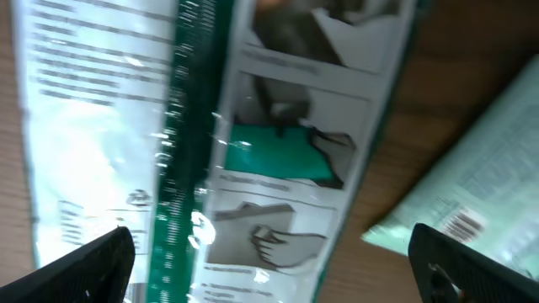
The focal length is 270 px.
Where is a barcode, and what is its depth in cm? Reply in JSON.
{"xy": [465, 226], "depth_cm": 12.2}
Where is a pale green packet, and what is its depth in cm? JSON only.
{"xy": [472, 199], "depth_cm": 11.9}
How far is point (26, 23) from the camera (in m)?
0.10
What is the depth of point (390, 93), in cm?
11.4
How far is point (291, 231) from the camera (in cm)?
13.7
